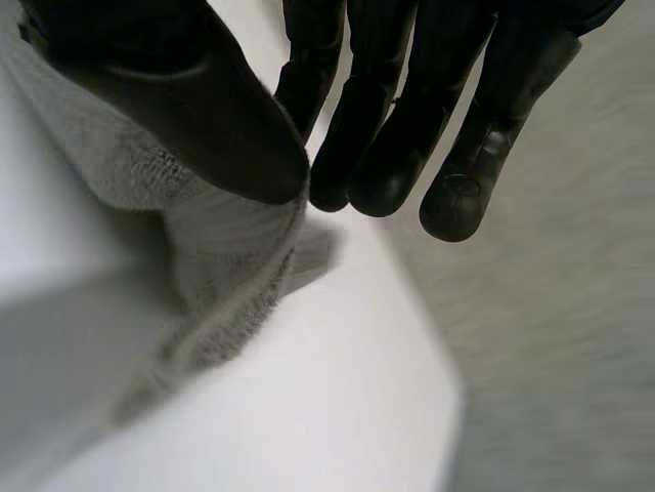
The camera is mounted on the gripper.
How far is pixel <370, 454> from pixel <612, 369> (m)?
Roughly 0.392 meters.

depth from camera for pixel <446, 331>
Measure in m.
0.696 meters.

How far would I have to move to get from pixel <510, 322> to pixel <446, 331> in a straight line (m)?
It comes to 0.104 meters.

